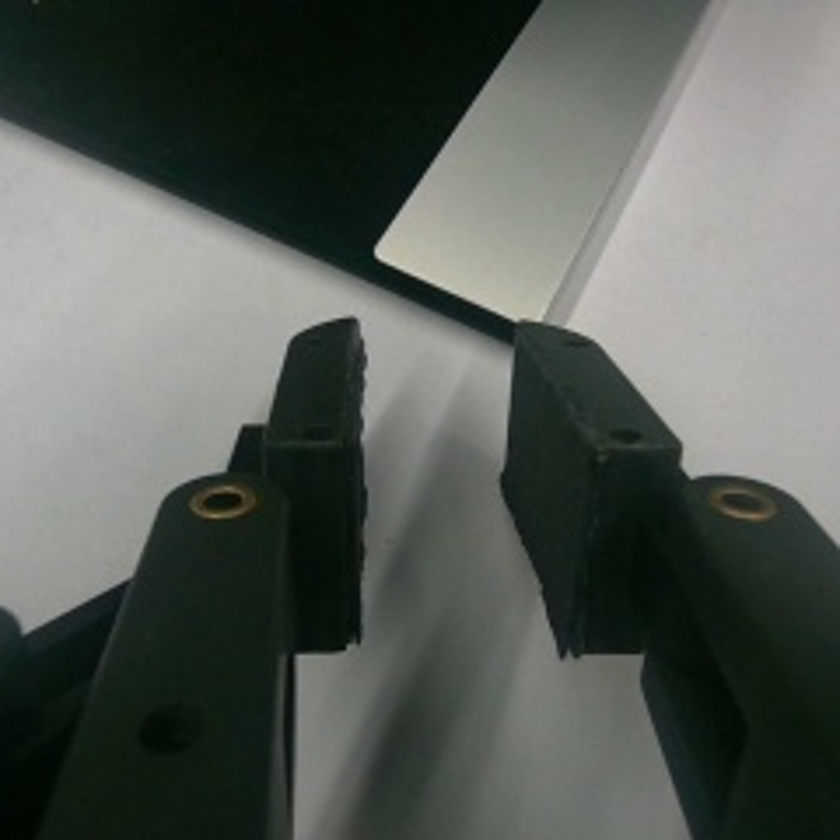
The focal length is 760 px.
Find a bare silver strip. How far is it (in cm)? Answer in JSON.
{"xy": [495, 232], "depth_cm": 12.9}
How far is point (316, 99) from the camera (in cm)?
13.9
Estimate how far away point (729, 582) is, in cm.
6.0
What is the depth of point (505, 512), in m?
0.11
